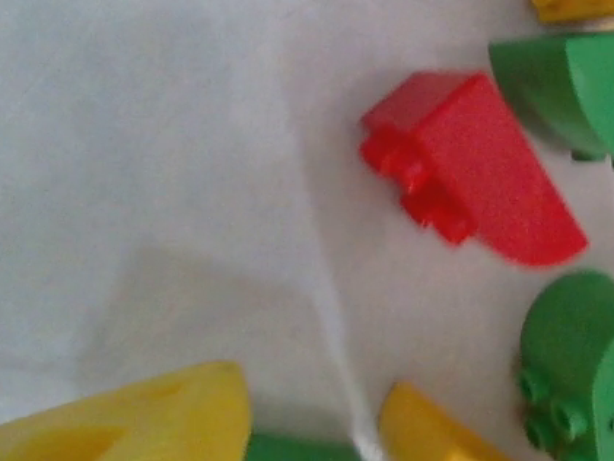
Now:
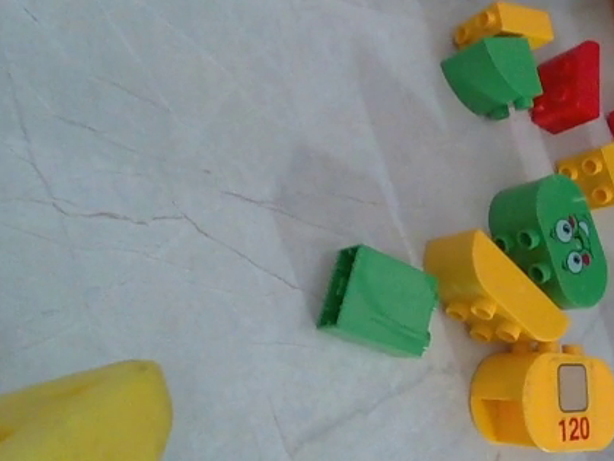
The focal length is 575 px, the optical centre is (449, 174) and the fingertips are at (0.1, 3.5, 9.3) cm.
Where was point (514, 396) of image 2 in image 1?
out of view
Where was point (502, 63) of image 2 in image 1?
[596, 104]
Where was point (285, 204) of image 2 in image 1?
[101, 367]
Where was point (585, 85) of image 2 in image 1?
out of view
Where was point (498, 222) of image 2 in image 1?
[532, 347]
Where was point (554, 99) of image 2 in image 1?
out of view
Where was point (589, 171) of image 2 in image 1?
out of view
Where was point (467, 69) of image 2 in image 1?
[530, 84]
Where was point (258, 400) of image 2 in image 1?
out of view
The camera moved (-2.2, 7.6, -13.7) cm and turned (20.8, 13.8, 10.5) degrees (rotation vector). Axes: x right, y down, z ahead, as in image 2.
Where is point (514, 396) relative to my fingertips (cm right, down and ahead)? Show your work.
Match in image 1: out of view, so can't triangulate
Depth by eye ≈ 22.4 cm
Right of the camera = (x - centre x) · depth / focal length = (514 - 449) · 22.4 / 575 = 2.5 cm
Down from the camera = (y - centre y) · depth / focal length = (396 - 174) · 22.4 / 575 = 8.6 cm
Offset = (right, down, depth) - fingertips = (2.5, 8.6, 22.4) - (0.1, 3.5, 9.3) = (2.4, 5.1, 13.1) cm
Between the fingers? no
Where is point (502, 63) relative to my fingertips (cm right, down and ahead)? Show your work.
Match in image 1: (596, 104)
Lens distortion: small
Corrected for the turn = (596, 104) rotated by (-20.8, -13.8, -10.5) degrees = (459, 302)
Shift in y = 302 - 63 = 239 px
Pixels from centre = 302 - 174 = 128 px
Depth = (focal length · move down - pixels from centre · move ahead) / shift = (575 · 7.6 - 128 · (-13.7)) / 239 = (4370 - (-1753.6)) / 239 = 6123.6 / 239 = 25.6 cm
Right of the camera = (x - centre x) · depth / focal length = (502 - 449) · 25.6 / 575 = 2.4 cm
Down from the camera = (y - centre y) · depth / focal length = (63 - 174) · 25.6 / 575 = -4.9 cm
Offset = (right, down, depth) - fingertips = (2.4, -4.9, 25.6) - (0.1, 3.5, 9.3) = (2.3, -8.4, 16.3) cm
Between the fingers? no
